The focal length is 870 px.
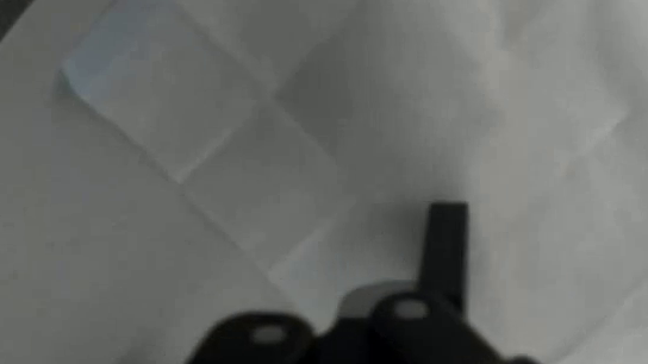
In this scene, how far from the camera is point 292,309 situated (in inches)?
6.94

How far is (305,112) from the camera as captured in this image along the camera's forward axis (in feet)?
0.560

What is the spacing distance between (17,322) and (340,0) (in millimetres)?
91

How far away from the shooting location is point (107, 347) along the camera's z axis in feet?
0.607

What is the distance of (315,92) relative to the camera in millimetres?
170

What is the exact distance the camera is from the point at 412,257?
17.0cm

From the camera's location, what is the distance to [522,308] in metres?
0.167

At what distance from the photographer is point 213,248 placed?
17.8 cm

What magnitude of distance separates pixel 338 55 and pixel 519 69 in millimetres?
35

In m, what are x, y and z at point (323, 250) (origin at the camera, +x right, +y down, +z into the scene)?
(0.000, 0.013, 0.173)

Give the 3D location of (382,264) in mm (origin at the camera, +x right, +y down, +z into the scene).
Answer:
(12, 16, 171)

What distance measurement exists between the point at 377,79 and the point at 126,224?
57mm

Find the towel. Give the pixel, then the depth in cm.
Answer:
(590, 61), 15.8 cm

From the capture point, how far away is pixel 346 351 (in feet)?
0.401

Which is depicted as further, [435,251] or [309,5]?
[309,5]

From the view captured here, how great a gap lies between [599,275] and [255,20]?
0.270ft

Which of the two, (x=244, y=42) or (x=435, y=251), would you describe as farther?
(x=244, y=42)

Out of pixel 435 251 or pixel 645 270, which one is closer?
pixel 435 251
